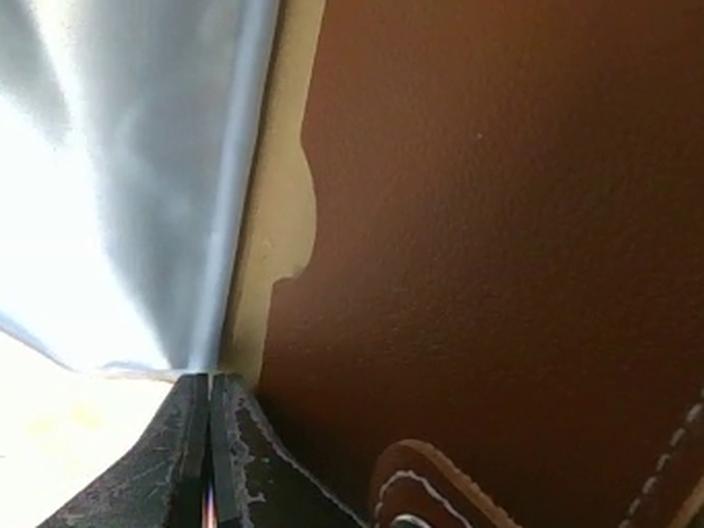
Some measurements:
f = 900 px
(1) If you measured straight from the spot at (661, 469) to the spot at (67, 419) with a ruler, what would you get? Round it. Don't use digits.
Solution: Thirteen centimetres
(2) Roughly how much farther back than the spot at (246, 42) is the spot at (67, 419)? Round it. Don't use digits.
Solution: Six centimetres
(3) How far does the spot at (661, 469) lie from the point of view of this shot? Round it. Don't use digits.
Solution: Seven centimetres
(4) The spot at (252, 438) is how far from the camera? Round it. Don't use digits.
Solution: Eleven centimetres
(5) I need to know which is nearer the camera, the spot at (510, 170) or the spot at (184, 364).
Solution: The spot at (510, 170)
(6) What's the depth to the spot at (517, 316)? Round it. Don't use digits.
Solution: Eight centimetres
